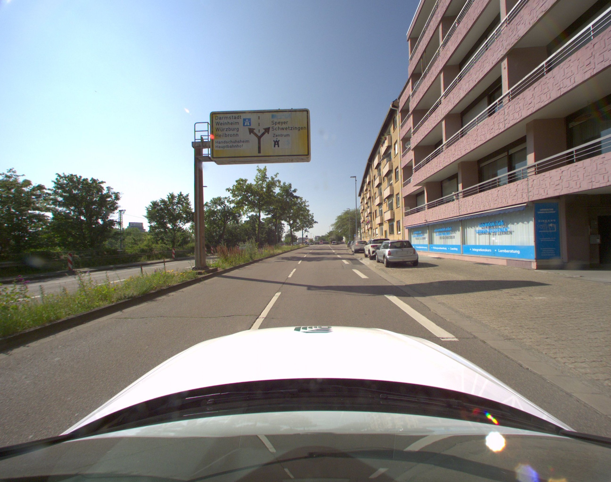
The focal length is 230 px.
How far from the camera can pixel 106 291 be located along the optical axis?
585 centimetres

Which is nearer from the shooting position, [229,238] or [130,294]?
[130,294]

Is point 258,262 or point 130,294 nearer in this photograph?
point 130,294

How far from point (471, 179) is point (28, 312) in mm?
17236

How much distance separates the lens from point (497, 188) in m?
10.3

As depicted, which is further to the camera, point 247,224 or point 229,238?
point 247,224

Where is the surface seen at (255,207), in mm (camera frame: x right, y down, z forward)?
(-6038, -3533, 25430)

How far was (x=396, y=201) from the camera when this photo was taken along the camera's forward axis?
2494 centimetres

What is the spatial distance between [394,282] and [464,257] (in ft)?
24.7

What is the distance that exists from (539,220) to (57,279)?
77.4 feet

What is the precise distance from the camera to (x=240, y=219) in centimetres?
4822

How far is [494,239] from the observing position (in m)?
10.9

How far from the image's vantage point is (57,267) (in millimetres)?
15425

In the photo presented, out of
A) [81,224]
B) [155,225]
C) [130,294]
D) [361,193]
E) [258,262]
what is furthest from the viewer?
[361,193]

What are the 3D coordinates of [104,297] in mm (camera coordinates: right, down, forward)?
(-5104, 1432, 5690)

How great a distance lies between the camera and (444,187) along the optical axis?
1688 centimetres

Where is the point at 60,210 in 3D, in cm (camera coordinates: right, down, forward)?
(-2163, -246, 1983)

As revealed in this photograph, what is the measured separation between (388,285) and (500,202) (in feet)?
22.8

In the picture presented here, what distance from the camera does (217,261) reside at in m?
13.9

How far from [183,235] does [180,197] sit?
13660 millimetres

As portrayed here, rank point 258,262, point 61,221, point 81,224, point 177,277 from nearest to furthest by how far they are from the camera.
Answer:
point 177,277 → point 258,262 → point 61,221 → point 81,224

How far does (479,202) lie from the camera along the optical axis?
11489mm

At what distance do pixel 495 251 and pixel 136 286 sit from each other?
46.9 feet
